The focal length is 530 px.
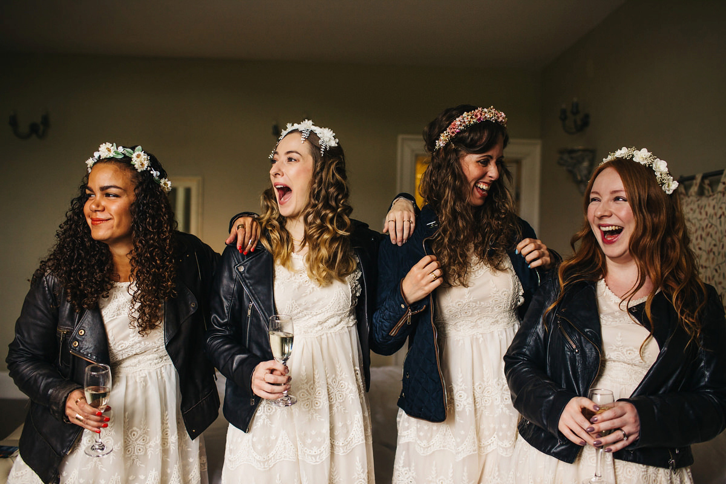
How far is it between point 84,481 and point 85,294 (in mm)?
600

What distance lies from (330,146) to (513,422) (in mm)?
1220

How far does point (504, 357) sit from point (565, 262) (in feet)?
1.24

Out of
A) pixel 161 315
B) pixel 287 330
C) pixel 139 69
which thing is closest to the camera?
pixel 287 330

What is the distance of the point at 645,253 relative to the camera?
1.63m

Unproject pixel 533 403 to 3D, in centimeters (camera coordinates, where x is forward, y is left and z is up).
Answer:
(156, -50, -48)

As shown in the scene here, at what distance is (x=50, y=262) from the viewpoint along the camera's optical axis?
1.84 meters

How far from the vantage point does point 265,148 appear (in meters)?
5.36

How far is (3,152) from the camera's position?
5.21 metres

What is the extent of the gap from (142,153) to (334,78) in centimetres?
374

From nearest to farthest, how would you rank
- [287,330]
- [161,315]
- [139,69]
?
[287,330] < [161,315] < [139,69]

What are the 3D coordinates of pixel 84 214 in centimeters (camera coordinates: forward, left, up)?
(189, 100, 10)

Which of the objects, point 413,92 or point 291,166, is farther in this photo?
point 413,92

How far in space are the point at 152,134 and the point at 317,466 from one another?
14.6 feet

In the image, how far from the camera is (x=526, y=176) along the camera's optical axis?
5500 millimetres

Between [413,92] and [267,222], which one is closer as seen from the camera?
[267,222]

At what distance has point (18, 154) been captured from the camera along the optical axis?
523 cm

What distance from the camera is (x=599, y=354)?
1.58 metres

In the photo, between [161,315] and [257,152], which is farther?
[257,152]

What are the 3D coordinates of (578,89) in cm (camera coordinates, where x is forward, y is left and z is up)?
(465, -189, 134)

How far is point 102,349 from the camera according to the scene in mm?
1756

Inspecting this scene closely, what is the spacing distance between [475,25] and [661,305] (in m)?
3.39

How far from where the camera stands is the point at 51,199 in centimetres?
525
